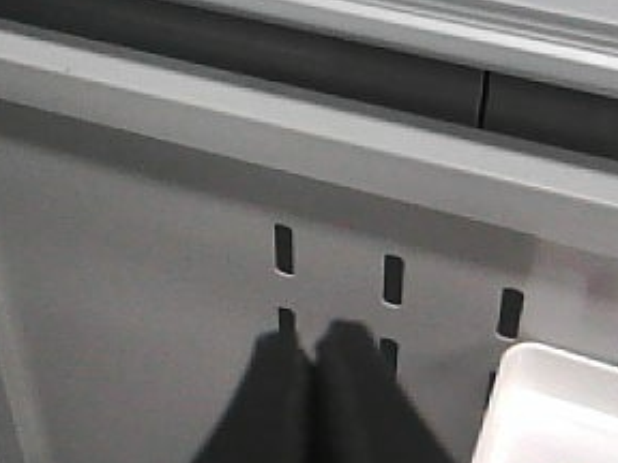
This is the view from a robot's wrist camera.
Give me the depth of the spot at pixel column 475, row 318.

14.1 inches

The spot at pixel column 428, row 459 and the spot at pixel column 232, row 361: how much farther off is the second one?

13.3 inches

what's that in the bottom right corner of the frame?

It's part of a white object with a raised rim and a rounded corner, possibly a bin or tray.

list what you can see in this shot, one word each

gripper, panel, slots, ledge, container

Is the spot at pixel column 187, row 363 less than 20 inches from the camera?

Yes

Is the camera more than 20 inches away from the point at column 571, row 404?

No

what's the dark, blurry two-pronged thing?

It looks like the robot's own gripper, out of focus.

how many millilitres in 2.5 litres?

There are 2500 millilitres in 2.5 litres.

